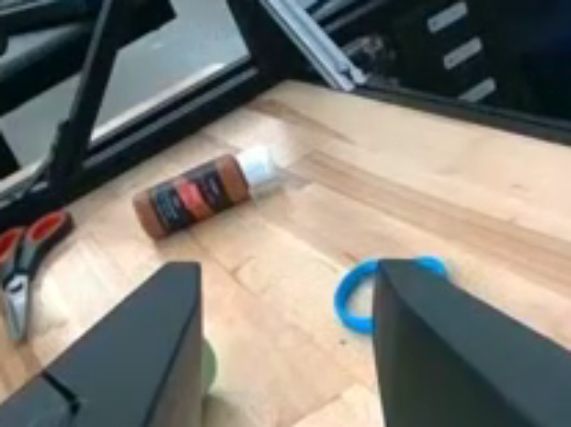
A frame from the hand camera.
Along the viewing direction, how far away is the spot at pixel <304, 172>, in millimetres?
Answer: 606 millimetres.
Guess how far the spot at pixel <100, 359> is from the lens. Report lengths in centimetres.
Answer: 7.7 centimetres.
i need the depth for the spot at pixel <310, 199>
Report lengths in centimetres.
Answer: 56.4 centimetres.
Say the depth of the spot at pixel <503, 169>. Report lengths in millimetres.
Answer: 504 millimetres.
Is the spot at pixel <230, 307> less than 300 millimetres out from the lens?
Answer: No.
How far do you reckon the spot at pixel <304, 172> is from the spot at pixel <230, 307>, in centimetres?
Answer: 14.8 centimetres.
